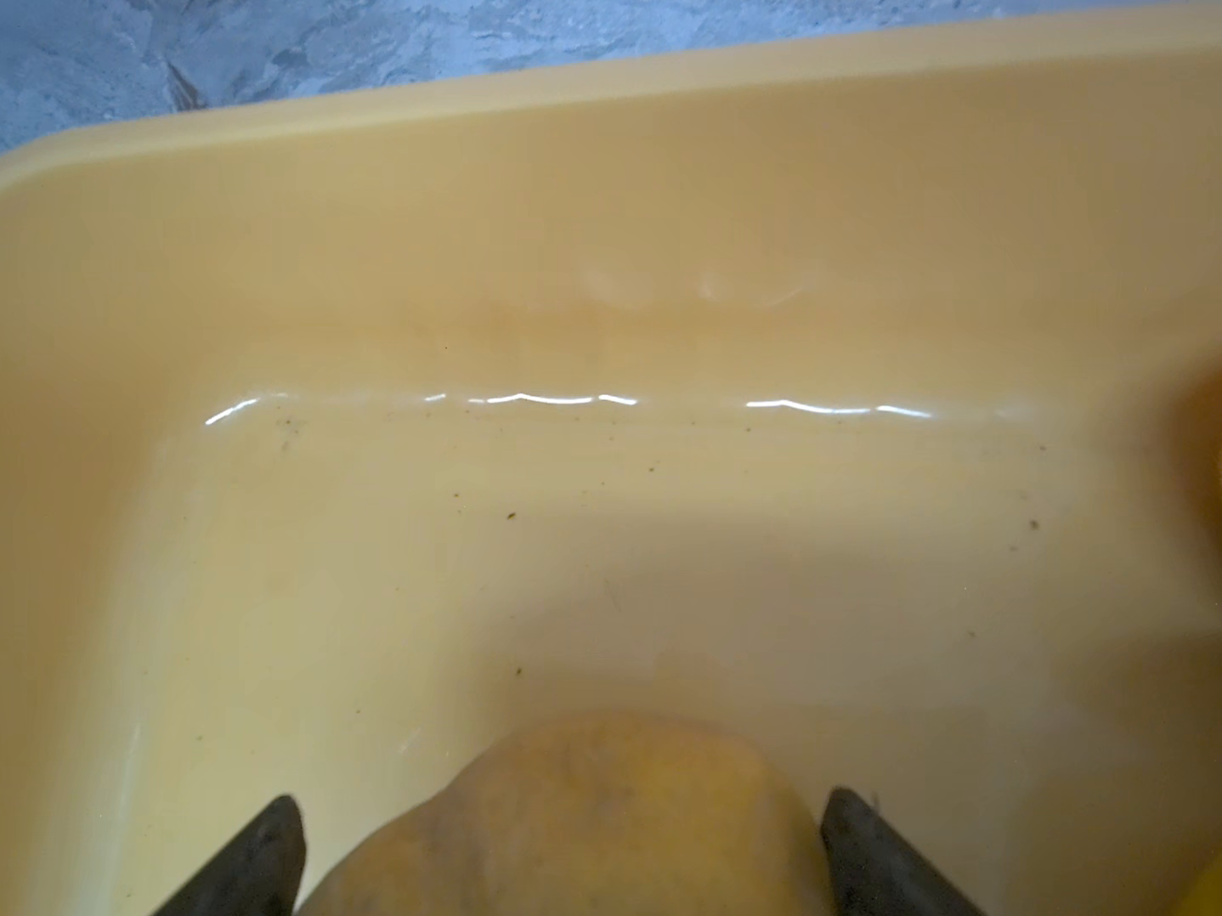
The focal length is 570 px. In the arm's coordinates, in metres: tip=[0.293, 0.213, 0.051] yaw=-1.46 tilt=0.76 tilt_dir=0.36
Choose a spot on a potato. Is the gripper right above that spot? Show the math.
Potato: at (560, 884)
Spot straight below the gripper: (568, 828)
Offset right in the picture ~ 0.005 m
Offset up in the picture ~ -0.001 m
Picture right, in the arm's axes = (cos(yaw), sin(yaw)) = (cos(-1.46), sin(-1.46)) = (0.111, -0.994)
Picture up, in the arm's axes = (-sin(yaw), cos(yaw)) = (0.994, 0.111)
Move = offset right * picture right + offset up * picture up = 0.005 * (0.111, -0.994) + (-0.001) * (0.994, 0.111) = (0.000, -0.005) m
Goal = tip + move = (0.293, 0.213) + (0.000, -0.005) = (0.293, 0.208) m
Length of the move = sqrt(0.000**2 + (-0.005)**2) = 0.005 m
Lined up (within 0.02 m)? 0.005 < 0.02, so yes
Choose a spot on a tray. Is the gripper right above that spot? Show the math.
Tray: at (398, 265)
Spot straight below the gripper: (568, 828)
Offset right in the picture ~ -0.037 m
Offset up in the picture ~ 0.104 m
Picture right, in the arm's axes = (cos(yaw), sin(yaw)) = (cos(-1.46), sin(-1.46)) = (0.111, -0.994)
Picture up, in the arm's axes = (-sin(yaw), cos(yaw)) = (0.994, 0.111)
Move = offset right * picture right + offset up * picture up = -0.037 * (0.111, -0.994) + 0.104 * (0.994, 0.111) = (0.099, 0.048) m
Goal = tip + move = (0.293, 0.213) + (0.099, 0.048) = (0.392, 0.261) m
Length of the move = sqrt(0.099**2 + 0.048**2) = 0.110 m
Lined up (within 0.02 m)? 0.110 >= 0.02, so no
